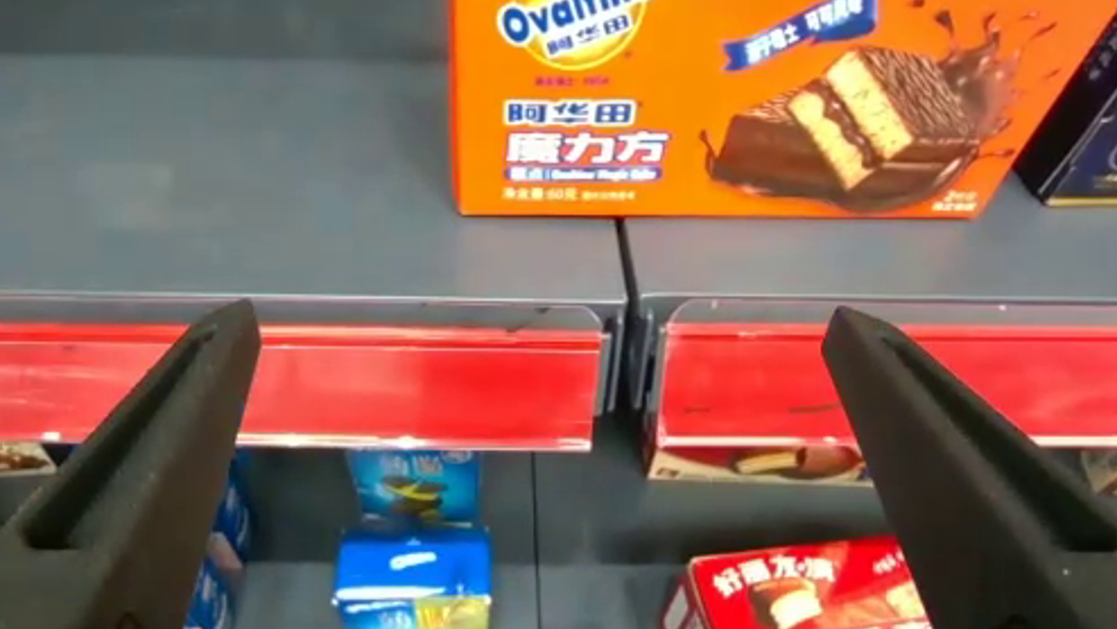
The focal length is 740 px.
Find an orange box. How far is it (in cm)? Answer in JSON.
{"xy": [695, 78], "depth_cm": 21.3}
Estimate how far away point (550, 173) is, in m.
0.236
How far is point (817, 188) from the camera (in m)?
0.242
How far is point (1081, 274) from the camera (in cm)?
23.8
